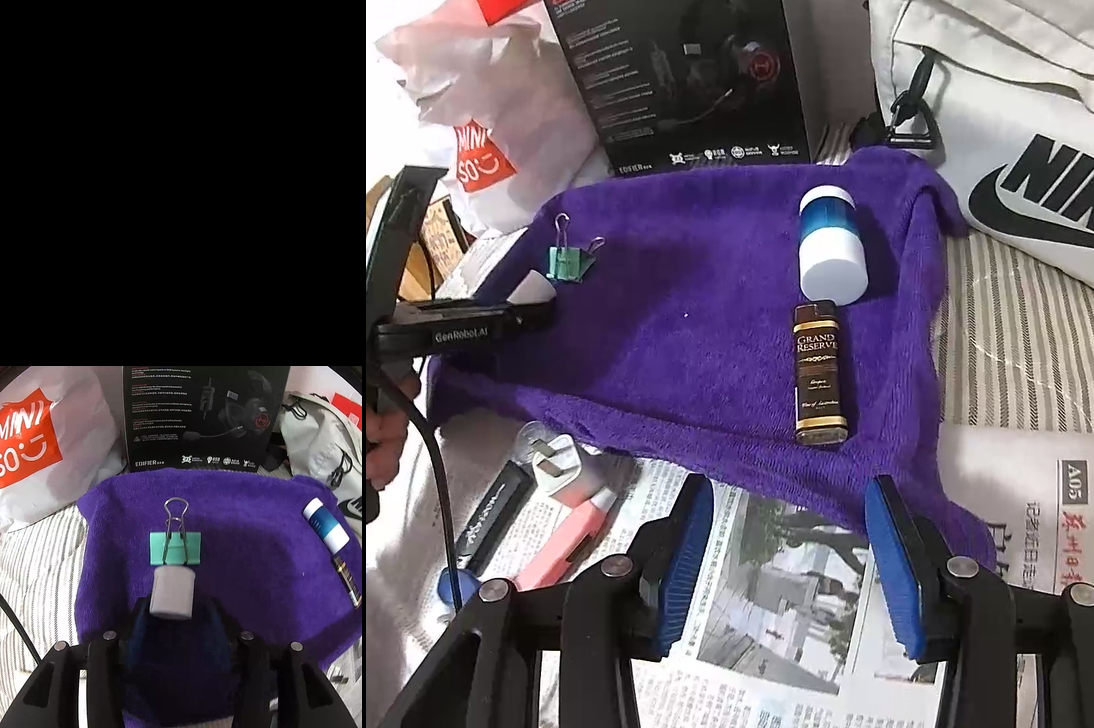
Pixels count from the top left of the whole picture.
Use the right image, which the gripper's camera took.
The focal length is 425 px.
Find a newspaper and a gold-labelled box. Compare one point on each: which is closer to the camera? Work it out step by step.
Newspaper: pixel (782, 632), depth: about 14.8 cm
Gold-labelled box: pixel (816, 374), depth: about 19.7 cm
Compare the depths: 14.8 < 19.7
Closer: newspaper
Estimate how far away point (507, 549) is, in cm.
18.5
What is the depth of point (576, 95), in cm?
30.9
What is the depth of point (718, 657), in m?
0.145
